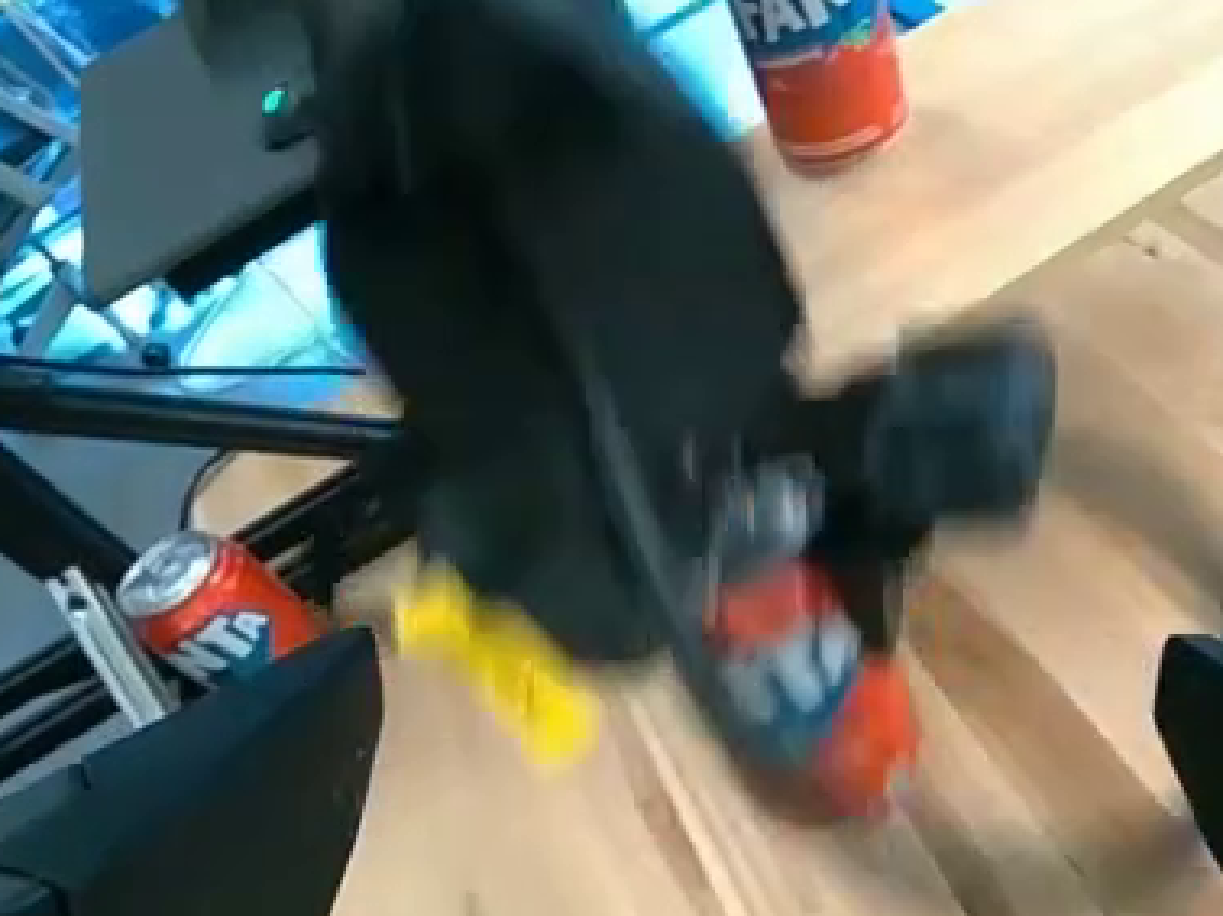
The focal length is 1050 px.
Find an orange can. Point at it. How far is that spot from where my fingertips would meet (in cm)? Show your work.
Where the fingertips would meet: at (798, 672), depth ≈ 10.9 cm
Orange can: at (807, 37), depth ≈ 44.1 cm
Ahead = object depth - fingertip depth = 44.1 - 10.9 = 33.2 cm
Right of the fingertips ≈ 3.6 cm
Down from the fingertips ≈ -21.1 cm
Total distance = √(ahead² + right² + down²) = √(33.2² + 3.6² + (-21.1)²) = 39.5 cm
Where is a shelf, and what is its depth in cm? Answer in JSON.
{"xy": [1166, 105], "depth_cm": 44.8}
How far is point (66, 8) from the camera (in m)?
2.773
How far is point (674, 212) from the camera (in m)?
0.147
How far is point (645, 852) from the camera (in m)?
0.478
